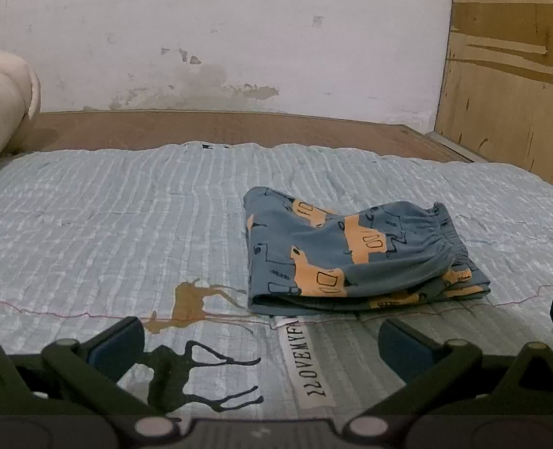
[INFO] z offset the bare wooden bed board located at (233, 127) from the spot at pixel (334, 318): 84.9 cm
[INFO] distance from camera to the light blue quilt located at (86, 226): 38.4 cm
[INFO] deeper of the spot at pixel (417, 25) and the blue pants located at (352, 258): the spot at pixel (417, 25)
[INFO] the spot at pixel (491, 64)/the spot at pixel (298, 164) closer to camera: the spot at pixel (298, 164)
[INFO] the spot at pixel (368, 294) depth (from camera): 26.8 cm
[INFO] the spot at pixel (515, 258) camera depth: 38.7 cm
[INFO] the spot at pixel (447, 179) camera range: 63.4 cm
